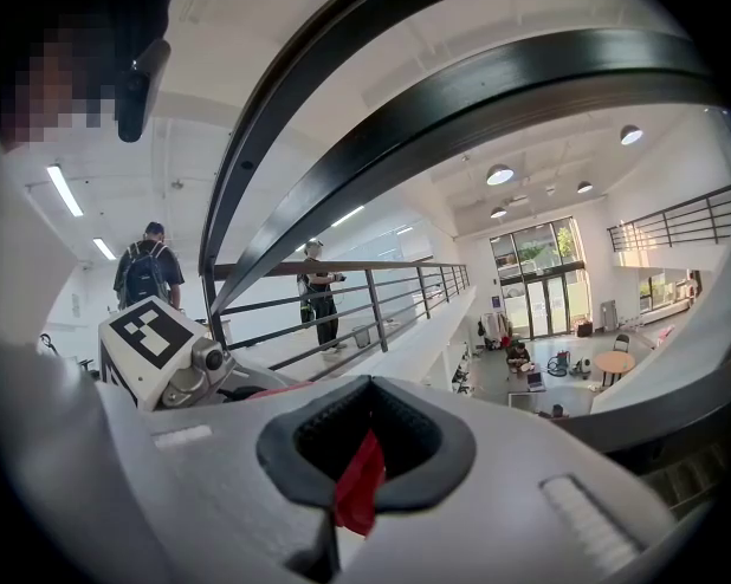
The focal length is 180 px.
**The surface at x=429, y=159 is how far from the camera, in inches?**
3 inches.

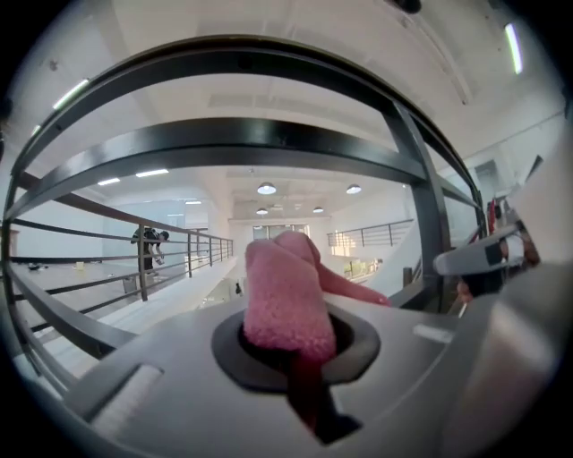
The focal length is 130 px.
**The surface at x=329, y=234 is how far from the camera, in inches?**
298 inches.

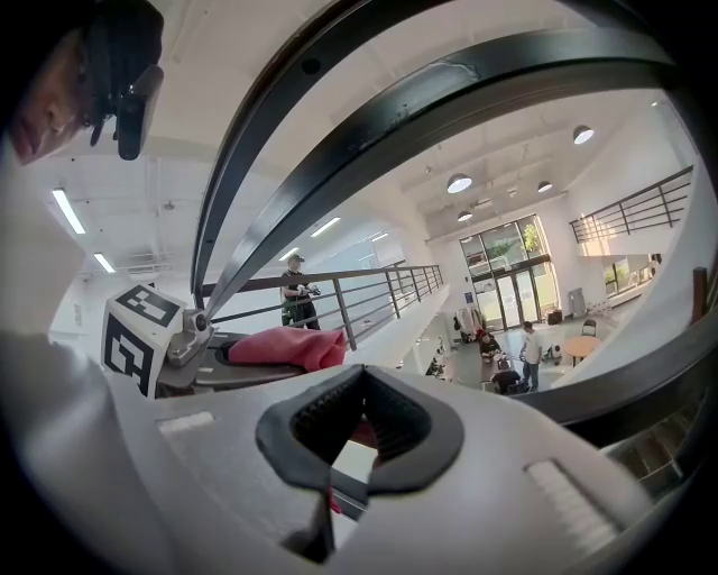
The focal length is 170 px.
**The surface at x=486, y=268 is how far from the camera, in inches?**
230 inches.

